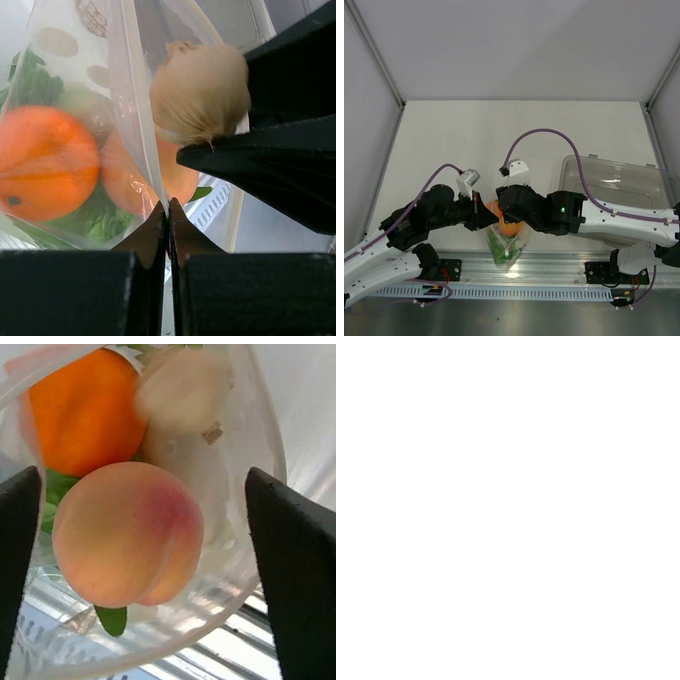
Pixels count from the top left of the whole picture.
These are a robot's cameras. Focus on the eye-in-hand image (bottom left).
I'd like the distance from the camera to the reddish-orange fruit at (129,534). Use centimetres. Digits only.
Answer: 19.2
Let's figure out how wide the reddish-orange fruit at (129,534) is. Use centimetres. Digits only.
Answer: 7.7
